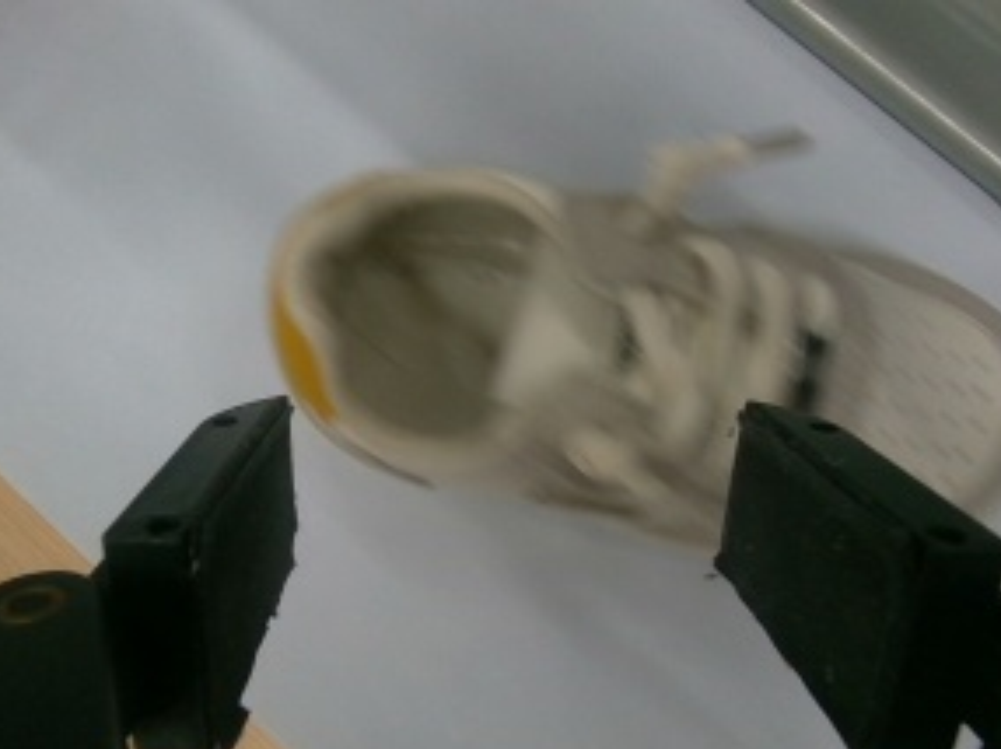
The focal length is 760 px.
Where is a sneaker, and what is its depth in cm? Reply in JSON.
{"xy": [537, 334], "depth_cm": 13.8}
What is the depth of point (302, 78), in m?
0.199
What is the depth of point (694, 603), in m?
0.188
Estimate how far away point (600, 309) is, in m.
0.135
